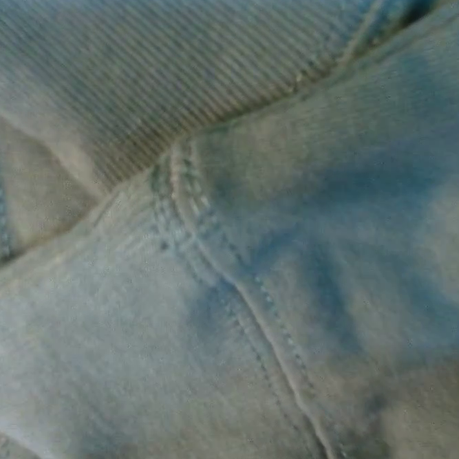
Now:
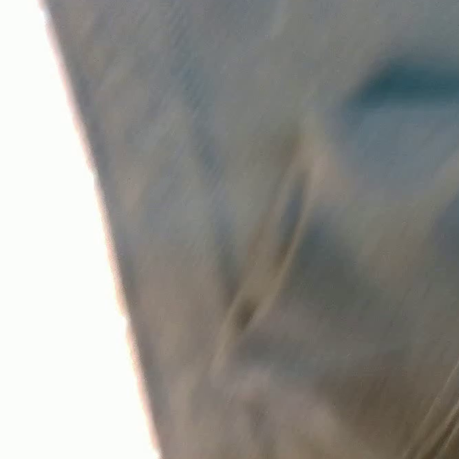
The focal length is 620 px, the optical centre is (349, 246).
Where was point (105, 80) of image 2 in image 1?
out of view
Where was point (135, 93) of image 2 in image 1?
out of view
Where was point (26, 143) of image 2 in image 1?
out of view
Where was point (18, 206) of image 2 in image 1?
out of view
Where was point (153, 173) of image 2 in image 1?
out of view
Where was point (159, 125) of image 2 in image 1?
out of view
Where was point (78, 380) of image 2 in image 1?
out of view
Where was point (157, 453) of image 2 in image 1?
out of view
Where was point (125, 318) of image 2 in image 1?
out of view
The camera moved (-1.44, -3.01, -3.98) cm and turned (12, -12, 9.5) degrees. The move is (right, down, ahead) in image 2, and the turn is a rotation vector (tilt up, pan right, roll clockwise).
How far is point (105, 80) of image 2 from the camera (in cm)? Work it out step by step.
In image 1: out of view, so can't triangulate
Estimated depth ≈ 14.0 cm
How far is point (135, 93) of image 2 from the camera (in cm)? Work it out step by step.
In image 1: out of view, so can't triangulate
Estimated depth ≈ 14.0 cm
